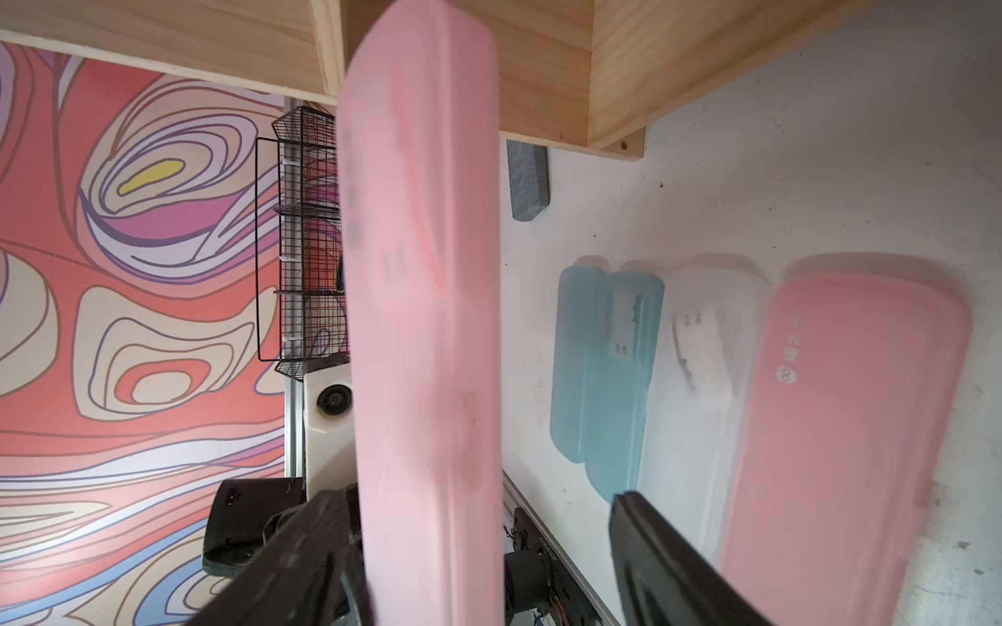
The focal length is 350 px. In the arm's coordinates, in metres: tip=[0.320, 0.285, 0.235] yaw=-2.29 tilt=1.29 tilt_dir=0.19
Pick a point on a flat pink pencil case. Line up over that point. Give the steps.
Flat pink pencil case: pixel (845, 433)
Going straight down, the gripper lands at: (912, 459)
Gap right in the picture ≈ -0.023 m
Gap up in the picture ≈ 0.008 m
Picture right, in the arm's axes = (cos(yaw), sin(yaw)) = (cos(-2.29), sin(-2.29)) = (-0.659, -0.752)
Picture up, in the arm's axes = (-sin(yaw), cos(yaw)) = (0.752, -0.659)
Move = gap right · picture right + gap up · picture up = -0.023 · (-0.659, -0.752) + 0.008 · (0.752, -0.659) = (0.021, 0.012) m
Goal = tip + move = (0.320, 0.285) + (0.021, 0.012) = (0.341, 0.297) m
Distance to move = √(0.021² + 0.012²) = 0.024 m
Already lined up (within 0.02 m)? 0.024 ≥ 0.02, so no
